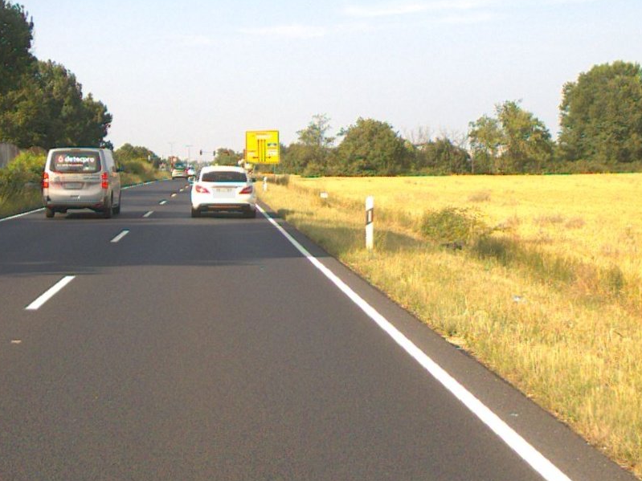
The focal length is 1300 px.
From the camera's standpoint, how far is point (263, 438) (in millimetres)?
7444

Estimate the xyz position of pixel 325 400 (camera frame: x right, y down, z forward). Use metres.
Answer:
(0.02, 1.01, 8.72)

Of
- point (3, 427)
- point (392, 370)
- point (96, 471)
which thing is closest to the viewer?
point (96, 471)

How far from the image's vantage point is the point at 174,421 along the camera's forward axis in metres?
7.87

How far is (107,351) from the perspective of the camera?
10828mm

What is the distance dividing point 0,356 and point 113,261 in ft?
34.3

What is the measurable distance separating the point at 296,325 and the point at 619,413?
5.25 metres

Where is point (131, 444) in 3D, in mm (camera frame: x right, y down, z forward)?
(-1064, 1089, 7300)

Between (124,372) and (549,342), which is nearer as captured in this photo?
(124,372)

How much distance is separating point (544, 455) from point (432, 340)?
15.2 ft

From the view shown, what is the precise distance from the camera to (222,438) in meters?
7.50

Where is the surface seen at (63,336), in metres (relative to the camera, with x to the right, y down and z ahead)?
(-2.35, 0.83, 11.78)

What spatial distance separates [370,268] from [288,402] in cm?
1071

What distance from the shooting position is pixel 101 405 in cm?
838

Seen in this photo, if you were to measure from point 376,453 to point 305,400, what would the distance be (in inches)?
62.2

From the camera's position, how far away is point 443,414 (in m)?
8.30

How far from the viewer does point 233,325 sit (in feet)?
41.4

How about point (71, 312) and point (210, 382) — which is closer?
point (210, 382)

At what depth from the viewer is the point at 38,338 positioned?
37.6ft

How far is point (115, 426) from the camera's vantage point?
773cm

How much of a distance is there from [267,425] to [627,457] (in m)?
2.09

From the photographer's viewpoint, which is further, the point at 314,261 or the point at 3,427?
the point at 314,261

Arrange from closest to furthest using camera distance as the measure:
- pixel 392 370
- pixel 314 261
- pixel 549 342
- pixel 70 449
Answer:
pixel 70 449 < pixel 392 370 < pixel 549 342 < pixel 314 261
